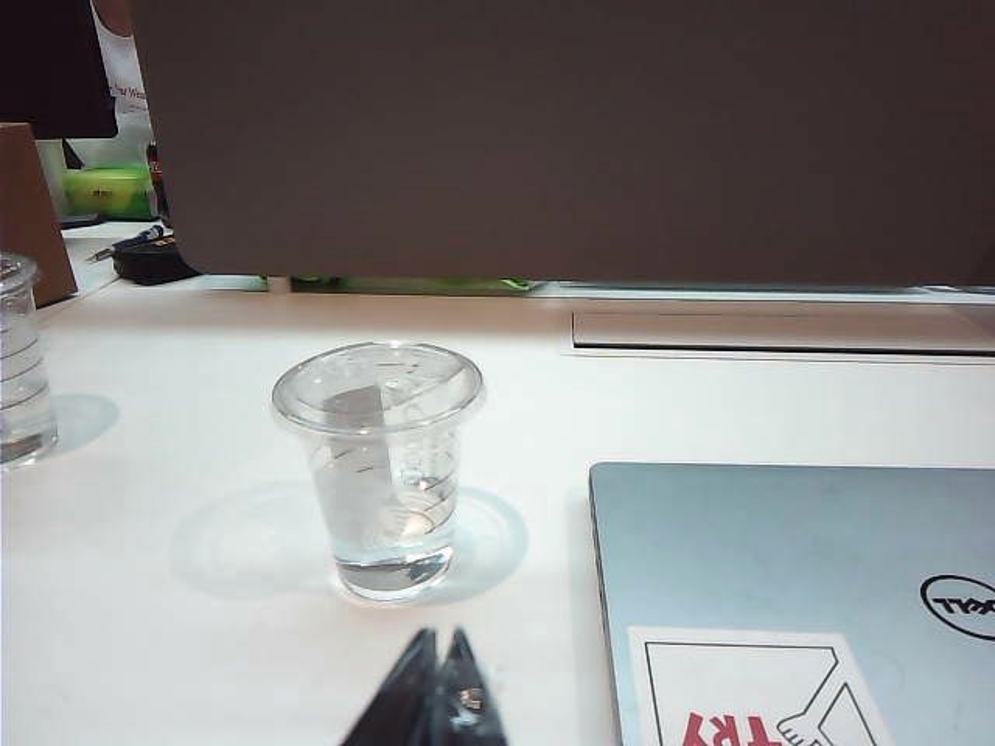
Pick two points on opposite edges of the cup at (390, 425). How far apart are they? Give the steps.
True size ≈ 12.2 cm
Endpoints: (360, 344), (445, 571)
Size in pixels = sqrt((445 - 360)^2 + (571 - 344)^2) = 242 px
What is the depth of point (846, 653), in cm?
28.7
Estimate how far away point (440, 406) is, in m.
0.309
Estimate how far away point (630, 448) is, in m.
0.470
